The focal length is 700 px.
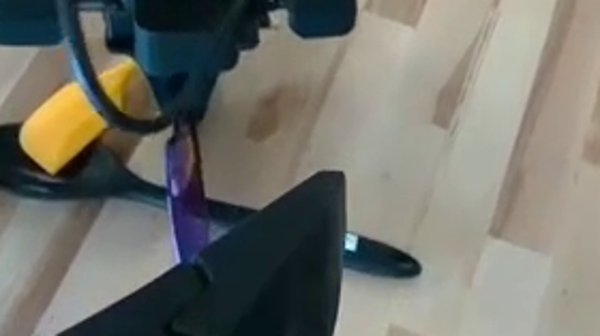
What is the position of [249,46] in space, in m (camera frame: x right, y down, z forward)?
(-0.024, -0.061, 0.349)

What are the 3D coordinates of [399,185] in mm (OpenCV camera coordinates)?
(63, 11, 436)

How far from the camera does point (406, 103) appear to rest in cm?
45.2

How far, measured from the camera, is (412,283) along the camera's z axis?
0.42 metres

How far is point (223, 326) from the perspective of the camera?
65 mm

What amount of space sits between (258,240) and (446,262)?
35.3 cm

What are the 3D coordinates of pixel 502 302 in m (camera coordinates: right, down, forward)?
(0.121, 0.081, 0.411)

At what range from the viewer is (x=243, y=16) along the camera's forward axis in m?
0.34

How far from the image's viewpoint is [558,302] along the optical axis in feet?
1.34

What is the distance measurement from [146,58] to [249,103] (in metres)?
0.11

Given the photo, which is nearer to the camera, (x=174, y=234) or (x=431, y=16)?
(x=174, y=234)

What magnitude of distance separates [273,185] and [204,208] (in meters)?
0.05

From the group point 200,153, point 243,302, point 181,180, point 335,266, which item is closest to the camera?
point 243,302

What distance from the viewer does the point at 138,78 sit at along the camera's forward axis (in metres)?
0.46

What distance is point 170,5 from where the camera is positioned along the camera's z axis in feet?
1.14

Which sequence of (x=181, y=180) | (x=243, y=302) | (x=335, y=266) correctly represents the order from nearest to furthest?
(x=243, y=302) → (x=335, y=266) → (x=181, y=180)

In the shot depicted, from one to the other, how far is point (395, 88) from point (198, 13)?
0.16m

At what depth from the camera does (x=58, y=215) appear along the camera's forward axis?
43.8cm

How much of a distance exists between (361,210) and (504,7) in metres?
0.18

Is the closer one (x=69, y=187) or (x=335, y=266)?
(x=335, y=266)

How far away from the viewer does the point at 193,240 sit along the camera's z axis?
0.41 m

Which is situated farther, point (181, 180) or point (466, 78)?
point (466, 78)

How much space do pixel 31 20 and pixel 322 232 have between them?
0.32 meters
